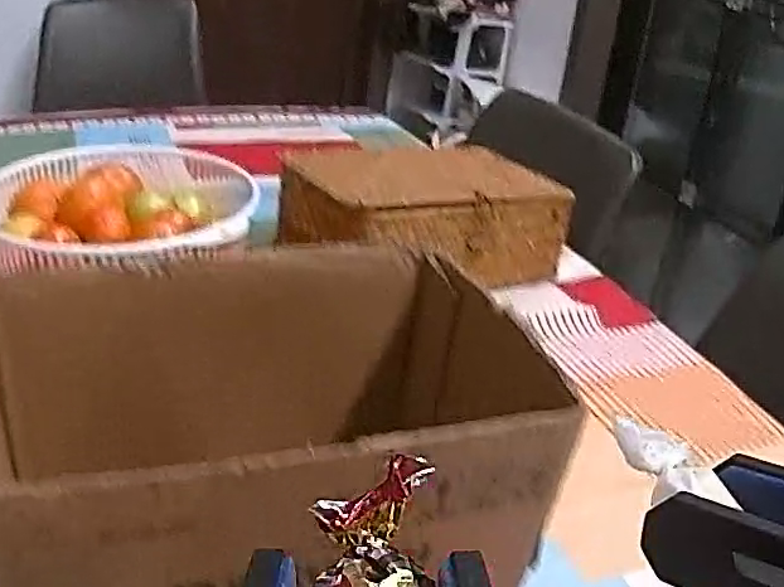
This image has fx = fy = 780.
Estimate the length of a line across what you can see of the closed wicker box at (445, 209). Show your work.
Real size ~ 27.8 cm
Endpoints: (281, 174), (567, 236)
Size in pixels = sqrt((567 - 281)**2 + (236 - 174)**2) = 293 px
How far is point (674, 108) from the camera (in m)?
1.75
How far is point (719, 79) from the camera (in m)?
1.59
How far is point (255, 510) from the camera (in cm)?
25.3
